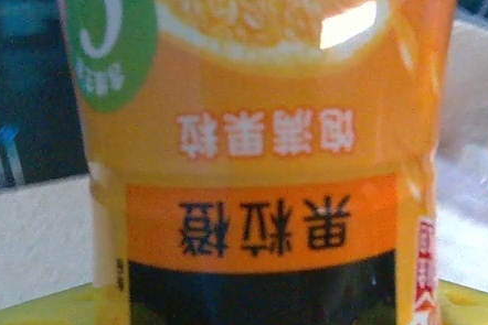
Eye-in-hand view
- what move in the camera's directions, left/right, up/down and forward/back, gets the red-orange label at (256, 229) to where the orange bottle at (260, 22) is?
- Right: 0.000 m, up: 0.026 m, back: 0.001 m
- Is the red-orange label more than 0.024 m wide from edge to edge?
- No
